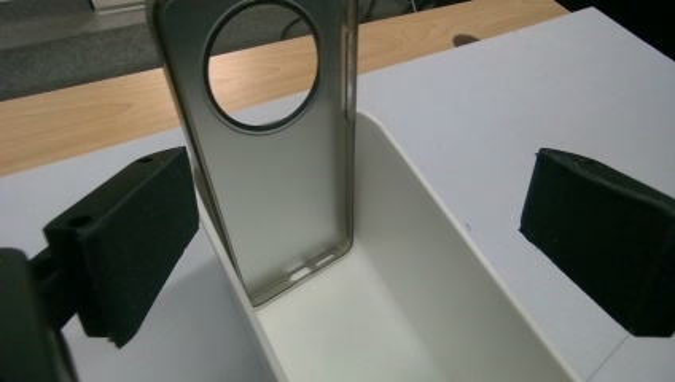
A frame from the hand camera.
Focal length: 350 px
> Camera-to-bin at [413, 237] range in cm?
18.1 cm
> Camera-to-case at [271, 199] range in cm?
17.6 cm
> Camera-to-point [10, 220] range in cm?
21.1 cm
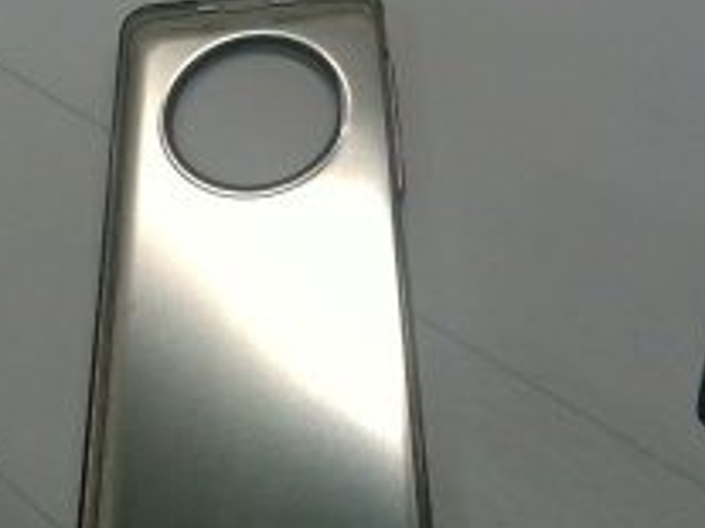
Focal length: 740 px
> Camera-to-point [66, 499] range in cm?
17.7 cm
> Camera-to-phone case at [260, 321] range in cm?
19.3 cm
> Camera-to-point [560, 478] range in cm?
17.7 cm
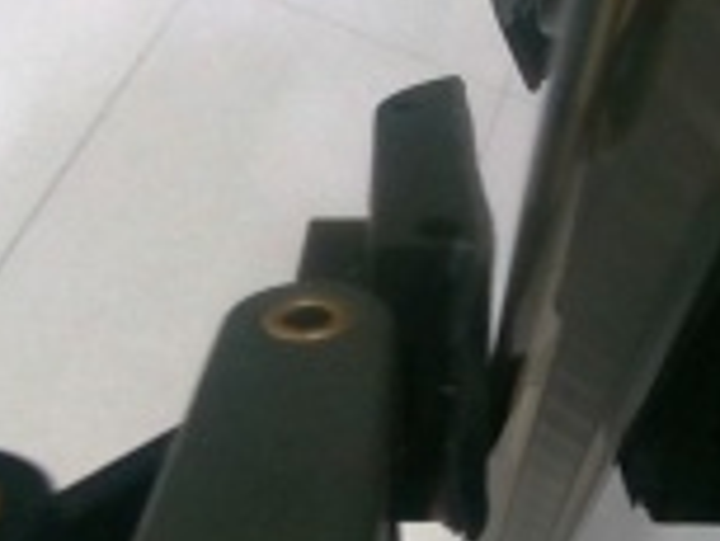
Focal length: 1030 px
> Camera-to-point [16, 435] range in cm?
21.0 cm
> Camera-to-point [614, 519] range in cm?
22.3 cm
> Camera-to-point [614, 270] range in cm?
7.0 cm
